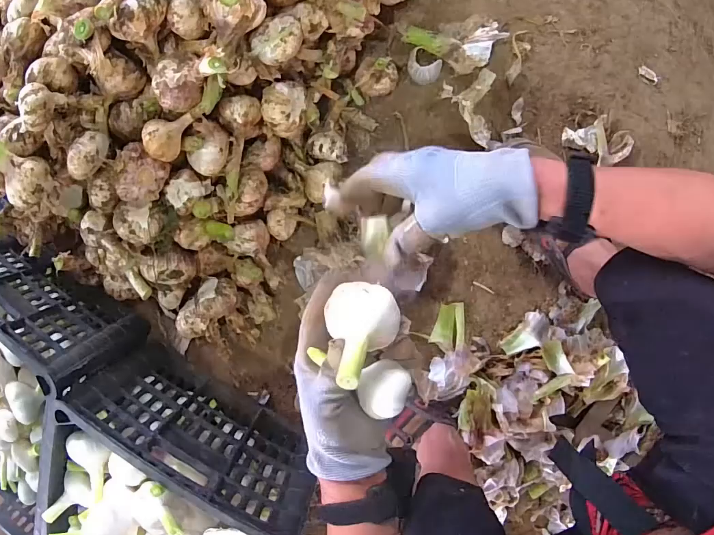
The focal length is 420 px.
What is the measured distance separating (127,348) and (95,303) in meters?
0.096

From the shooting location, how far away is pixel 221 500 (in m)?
0.360

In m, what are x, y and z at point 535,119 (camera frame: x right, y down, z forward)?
(0.228, -0.184, 0.475)

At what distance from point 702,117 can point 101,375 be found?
90.5 centimetres

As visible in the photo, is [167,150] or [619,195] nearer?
[619,195]

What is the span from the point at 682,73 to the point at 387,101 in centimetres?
46.7

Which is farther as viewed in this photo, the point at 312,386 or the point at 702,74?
the point at 702,74

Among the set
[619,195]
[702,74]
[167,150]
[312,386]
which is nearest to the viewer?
[619,195]

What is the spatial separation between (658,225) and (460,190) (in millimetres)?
146

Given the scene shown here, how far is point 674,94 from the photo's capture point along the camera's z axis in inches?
17.76

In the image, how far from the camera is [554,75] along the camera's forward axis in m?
0.462

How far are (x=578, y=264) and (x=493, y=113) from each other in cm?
21.0

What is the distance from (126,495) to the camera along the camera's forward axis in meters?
0.349

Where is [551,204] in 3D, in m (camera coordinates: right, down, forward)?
(0.132, -0.041, 0.262)

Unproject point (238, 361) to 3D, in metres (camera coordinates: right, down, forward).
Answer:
(-0.160, 0.130, 0.549)

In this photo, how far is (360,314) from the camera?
0.281m

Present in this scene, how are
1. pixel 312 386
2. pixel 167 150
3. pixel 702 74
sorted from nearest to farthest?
pixel 312 386 < pixel 167 150 < pixel 702 74

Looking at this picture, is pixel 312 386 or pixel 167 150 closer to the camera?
pixel 312 386

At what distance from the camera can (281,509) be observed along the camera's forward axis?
390 mm

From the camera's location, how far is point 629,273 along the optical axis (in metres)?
0.283

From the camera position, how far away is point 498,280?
0.516m

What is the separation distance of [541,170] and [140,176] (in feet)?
1.174

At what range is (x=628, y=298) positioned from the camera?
0.281 m
